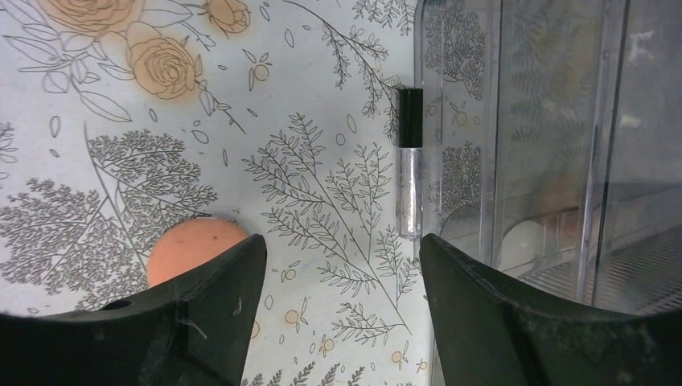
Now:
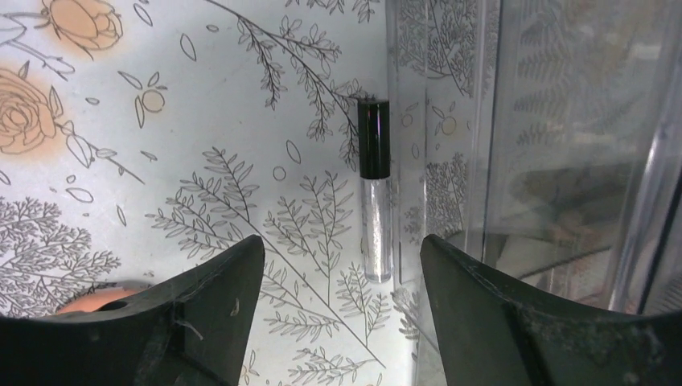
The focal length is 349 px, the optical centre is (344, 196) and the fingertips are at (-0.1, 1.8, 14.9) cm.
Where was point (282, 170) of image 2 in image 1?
[343, 137]
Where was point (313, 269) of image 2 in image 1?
[359, 226]
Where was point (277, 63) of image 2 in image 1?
[346, 57]
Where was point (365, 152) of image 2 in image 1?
[404, 127]
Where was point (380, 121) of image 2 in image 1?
[416, 103]
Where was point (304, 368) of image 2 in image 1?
[345, 324]
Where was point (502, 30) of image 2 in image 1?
[501, 51]
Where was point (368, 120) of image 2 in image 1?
[408, 100]
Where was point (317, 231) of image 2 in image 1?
[364, 192]
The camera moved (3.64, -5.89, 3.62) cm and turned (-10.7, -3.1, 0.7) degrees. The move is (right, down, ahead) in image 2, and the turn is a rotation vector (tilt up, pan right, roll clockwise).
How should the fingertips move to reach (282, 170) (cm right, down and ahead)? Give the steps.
Match in image 1: (343, 137)
Lens distortion: small
With the camera's turn undone = (343, 137) rotated by (10.7, 3.1, -0.7) degrees = (361, 67)
Disparity in y = 67 - 170 = -103 px
Pixels from centre = 67 - 196 = -129 px
Depth = (focal length × move down - pixels from centre × move ahead) / disparity = (349 × (-5.89) - (-129) × 3.62) / (-103) = (-2055.61 - (-466.98)) / (-103) = -1588.63 / (-103) = 15.4 cm
Right of the camera = (x - centre x) × depth / focal length = (282 - 344) × 15.4 / 349 = -2.7 cm
Down from the camera = (y - centre y) × depth / focal length = (170 - 196) × 15.4 / 349 = -1.1 cm
From the fingertips = (right, down, depth) - fingertips = (-2.7, -1.1, 15.4) - (-0.1, 1.8, 14.9) = (-2.6, -2.9, 0.5) cm
Between the fingers? no
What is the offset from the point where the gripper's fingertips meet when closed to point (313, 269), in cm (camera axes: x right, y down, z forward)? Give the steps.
Match in image 1: (359, 226)
Lens distortion: small
With the camera's turn undone = (359, 226) rotated by (10.7, 3.1, -0.7) degrees = (378, 160)
Disparity in y = 160 - 269 = -109 px
Pixels from centre = 160 - 196 = -36 px
Depth = (focal length × move down - pixels from centre × move ahead) / disparity = (349 × (-5.89) - (-36) × 3.62) / (-109) = (-2055.61 - (-130.32)) / (-109) = -1925.29 / (-109) = 17.7 cm
Right of the camera = (x - centre x) × depth / focal length = (313 - 344) × 17.7 / 349 = -1.6 cm
Down from the camera = (y - centre y) × depth / focal length = (269 - 196) × 17.7 / 349 = 3.7 cm
From the fingertips = (right, down, depth) - fingertips = (-1.6, 3.7, 17.7) - (-0.1, 1.8, 14.9) = (-1.5, 1.9, 2.8) cm
Between the fingers? no
